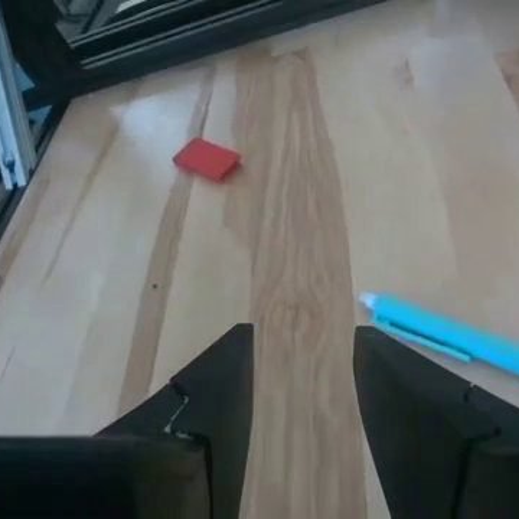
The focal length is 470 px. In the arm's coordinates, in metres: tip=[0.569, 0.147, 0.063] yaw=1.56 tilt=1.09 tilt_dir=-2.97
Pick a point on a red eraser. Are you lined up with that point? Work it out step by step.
Red eraser: at (206, 159)
Going straight down, the gripper lands at: (357, 443)
Error right in the image: about -0.068 m
Error up in the image: about 0.172 m
Image right, in the arm's axes = (cos(yaw), sin(yaw)) = (cos(1.56), sin(1.56)) = (0.011, 1.000)
Image up, in the arm's axes = (-sin(yaw), cos(yaw)) = (-1.000, 0.011)
Move = error right * image right + error up * image up = -0.068 * (0.011, 1.000) + 0.172 * (-1.000, 0.011) = (-0.173, -0.066) m
New position = tip + move = (0.569, 0.147) + (-0.173, -0.066) = (0.396, 0.081) m
Length of the move = sqrt((-0.173)^2 + (-0.066)^2) = 0.185 m
Lined up (within 0.02 m)? 0.185 >= 0.02, so no
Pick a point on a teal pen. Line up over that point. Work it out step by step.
Teal pen: at (401, 319)
Going straight down, the gripper lands at: (357, 443)
Error right in the image: about 0.023 m
Error up in the image: about 0.042 m
Image right, in the arm's axes = (cos(yaw), sin(yaw)) = (cos(1.56), sin(1.56)) = (0.011, 1.000)
Image up, in the arm's axes = (-sin(yaw), cos(yaw)) = (-1.000, 0.011)
Move = error right * image right + error up * image up = 0.023 * (0.011, 1.000) + 0.042 * (-1.000, 0.011) = (-0.042, 0.023) m
New position = tip + move = (0.569, 0.147) + (-0.042, 0.023) = (0.527, 0.170) m
Length of the move = sqrt((-0.042)^2 + 0.023^2) = 0.048 m
Lined up before the move (within 0.02 m)? 0.048 >= 0.02, so no
